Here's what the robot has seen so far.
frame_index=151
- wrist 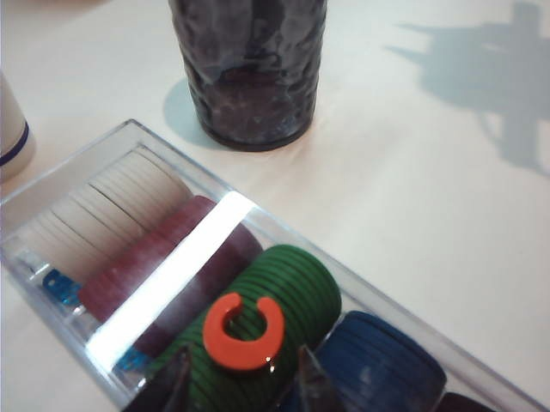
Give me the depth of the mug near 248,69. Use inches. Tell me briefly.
7.0 in.
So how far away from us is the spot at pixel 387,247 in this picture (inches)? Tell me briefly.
That's 7.3 in.
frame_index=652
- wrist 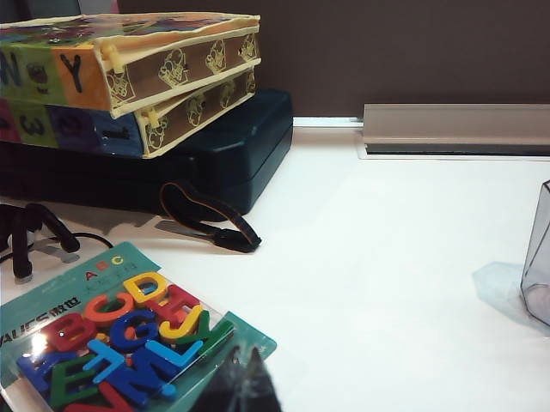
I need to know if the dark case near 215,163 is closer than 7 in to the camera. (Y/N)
N
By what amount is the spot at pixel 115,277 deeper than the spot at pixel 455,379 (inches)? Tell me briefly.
Approximately 1.8 in.
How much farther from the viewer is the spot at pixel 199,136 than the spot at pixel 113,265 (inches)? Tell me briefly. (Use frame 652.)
About 4.1 in.
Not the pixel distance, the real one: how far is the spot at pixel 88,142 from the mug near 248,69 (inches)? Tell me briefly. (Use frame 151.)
approx 4.3 in
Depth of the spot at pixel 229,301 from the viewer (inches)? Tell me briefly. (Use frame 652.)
Roughly 13.1 in from the viewpoint.
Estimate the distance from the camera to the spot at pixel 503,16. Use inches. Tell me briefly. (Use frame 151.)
12.2 in.
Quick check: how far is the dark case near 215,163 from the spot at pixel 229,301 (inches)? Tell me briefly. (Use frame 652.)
I get 5.8 in.
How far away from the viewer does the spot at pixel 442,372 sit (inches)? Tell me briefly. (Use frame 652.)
The spot at pixel 442,372 sits about 10.5 in away.
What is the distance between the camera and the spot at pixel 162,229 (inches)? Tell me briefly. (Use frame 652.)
About 17.0 in from the camera.
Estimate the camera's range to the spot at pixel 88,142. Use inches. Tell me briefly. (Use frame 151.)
Roughly 8.8 in.
